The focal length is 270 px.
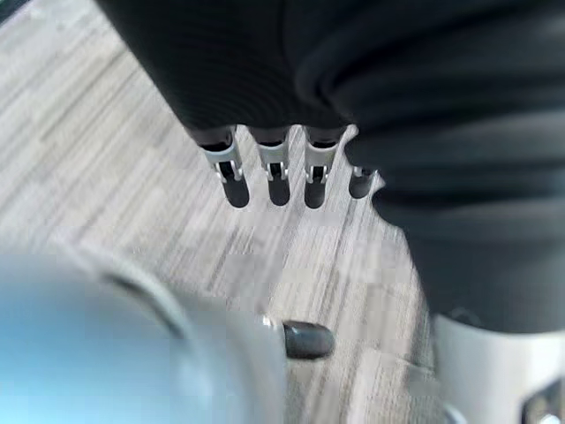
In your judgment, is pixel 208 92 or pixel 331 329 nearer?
pixel 208 92

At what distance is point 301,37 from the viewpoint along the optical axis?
0.049 meters

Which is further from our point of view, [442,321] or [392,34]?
[442,321]

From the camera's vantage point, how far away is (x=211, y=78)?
0.219 feet

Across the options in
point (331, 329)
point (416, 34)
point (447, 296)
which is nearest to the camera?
point (416, 34)

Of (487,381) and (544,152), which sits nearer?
(544,152)

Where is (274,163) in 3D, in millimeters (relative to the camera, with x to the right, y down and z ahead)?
(-9, -33, 154)

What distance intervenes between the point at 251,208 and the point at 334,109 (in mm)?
481

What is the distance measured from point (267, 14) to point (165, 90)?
0.044 meters

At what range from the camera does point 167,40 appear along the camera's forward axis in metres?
0.057

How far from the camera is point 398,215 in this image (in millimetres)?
62

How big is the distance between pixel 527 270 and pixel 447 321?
0.073 ft

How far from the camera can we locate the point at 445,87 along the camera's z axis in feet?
0.132

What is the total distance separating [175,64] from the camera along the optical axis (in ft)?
0.208

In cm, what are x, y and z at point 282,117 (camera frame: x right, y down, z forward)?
(-0.2, -3.1, 8.0)

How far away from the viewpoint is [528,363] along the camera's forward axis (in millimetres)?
74

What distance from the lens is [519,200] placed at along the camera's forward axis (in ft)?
0.169

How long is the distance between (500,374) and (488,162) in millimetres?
74

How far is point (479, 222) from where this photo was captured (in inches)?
1.82

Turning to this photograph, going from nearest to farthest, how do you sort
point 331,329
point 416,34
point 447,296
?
point 416,34 → point 447,296 → point 331,329

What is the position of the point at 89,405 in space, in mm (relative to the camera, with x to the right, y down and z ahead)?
(-88, 81, 116)

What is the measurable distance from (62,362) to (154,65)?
13.9 centimetres
